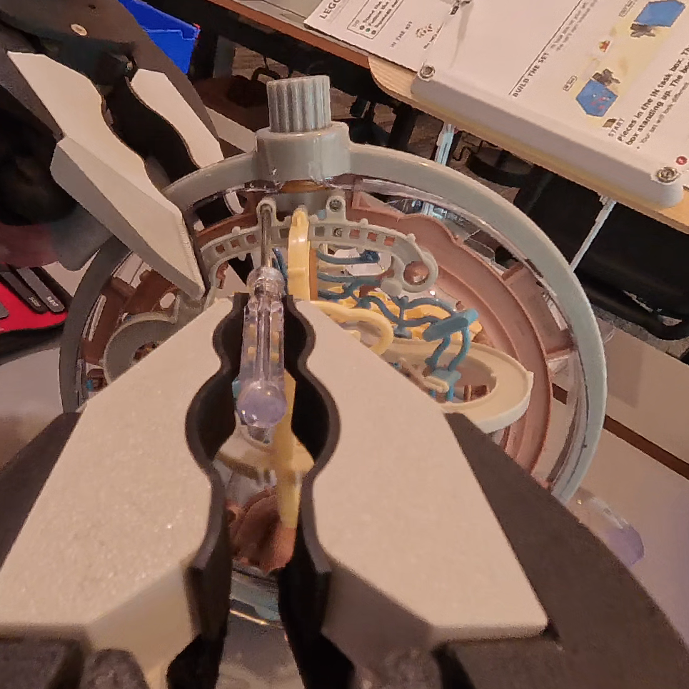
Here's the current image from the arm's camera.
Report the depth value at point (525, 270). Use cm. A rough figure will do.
~20 cm

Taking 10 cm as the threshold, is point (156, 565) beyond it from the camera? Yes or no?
No

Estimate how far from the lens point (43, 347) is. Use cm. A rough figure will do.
~36 cm

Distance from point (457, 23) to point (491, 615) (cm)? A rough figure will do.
~53 cm

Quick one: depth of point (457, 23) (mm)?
~503 mm

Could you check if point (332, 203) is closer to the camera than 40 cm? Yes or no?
Yes

